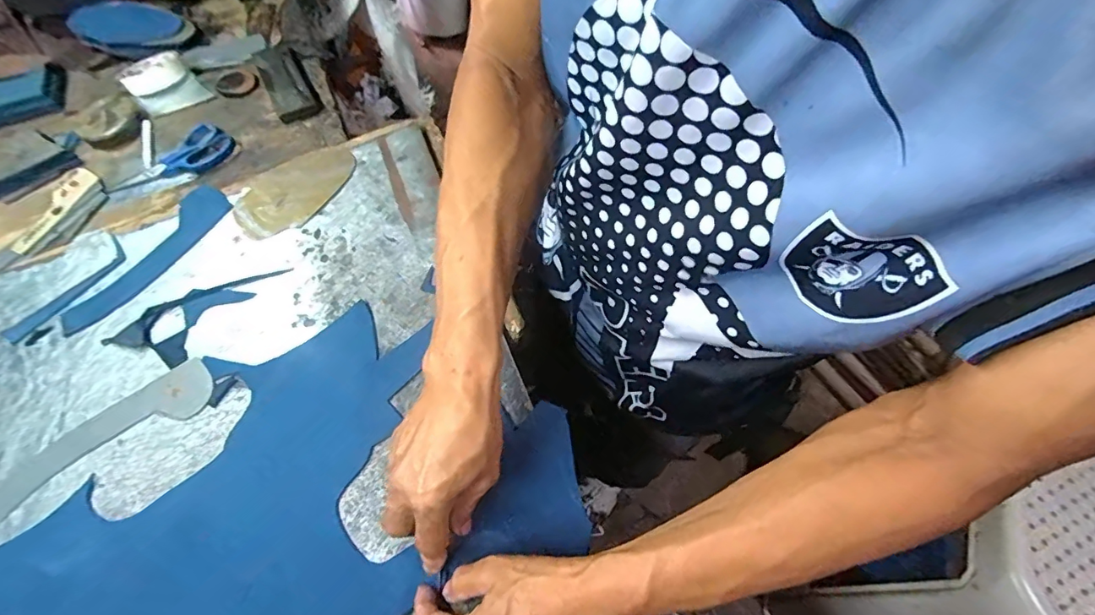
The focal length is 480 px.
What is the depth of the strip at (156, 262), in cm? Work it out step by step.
Opposite edges: (65, 336), (219, 190)
True size across the view ≈ 23.3 cm
Size in pixels = √((219 − 65)² + (336 − 190)²) = 212 px
Distance from the camera = focal length × true size / size in pixels = 480 × 23.3 / 212 = 52.8 cm
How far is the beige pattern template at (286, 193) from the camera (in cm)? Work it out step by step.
Opposite edges: (235, 220), (355, 163)
True size across the view ≈ 15.3 cm
Size in pixels = √((355 − 235)² + (220 − 163)²) = 133 px
Distance from the camera = focal length × true size / size in pixels = 480 × 15.3 / 133 = 55.2 cm
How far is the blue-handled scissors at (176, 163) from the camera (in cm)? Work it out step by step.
Opposite edges: (117, 192), (211, 124)
True size across the view ≈ 14.8 cm
Size in pixels = √((211 − 117)² + (192 − 124)²) = 116 px
Distance from the camera = focal length × true size / size in pixels = 480 × 14.8 / 116 = 61.2 cm
